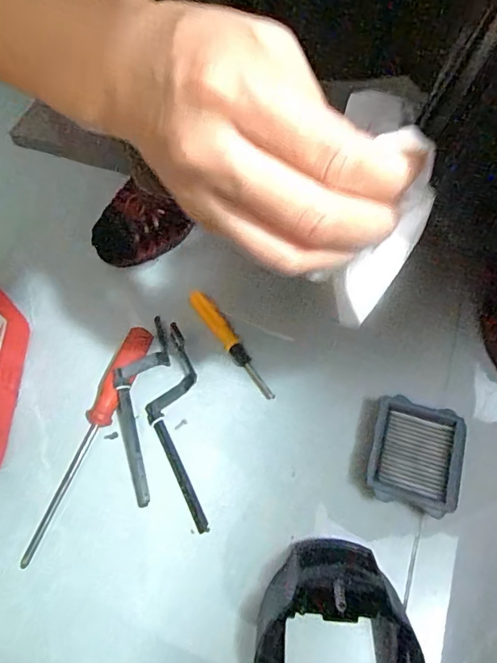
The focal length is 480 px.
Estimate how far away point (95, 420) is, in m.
0.408
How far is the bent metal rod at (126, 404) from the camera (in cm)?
42.8
